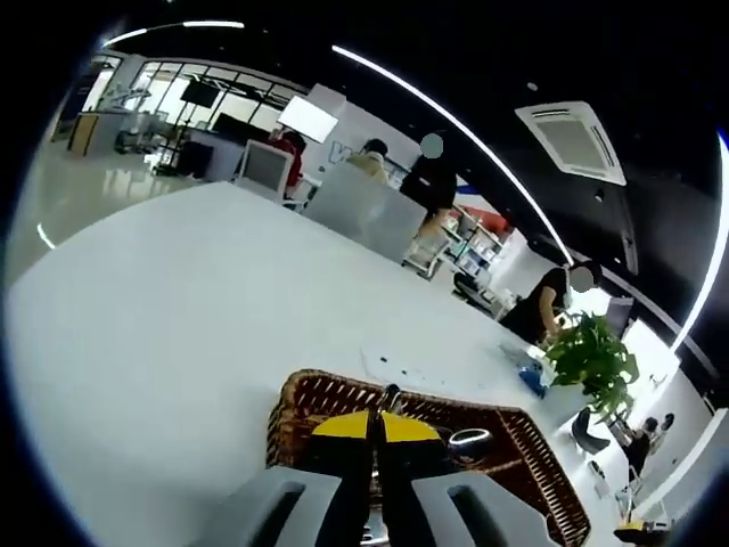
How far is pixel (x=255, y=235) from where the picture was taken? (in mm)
431 mm
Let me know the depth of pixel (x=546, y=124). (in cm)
140.5 cm
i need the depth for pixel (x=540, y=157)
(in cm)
234.4 cm
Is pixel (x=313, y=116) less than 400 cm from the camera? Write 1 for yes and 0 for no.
1
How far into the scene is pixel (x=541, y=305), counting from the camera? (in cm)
114.5 cm
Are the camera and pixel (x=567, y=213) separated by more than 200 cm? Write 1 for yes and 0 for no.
1
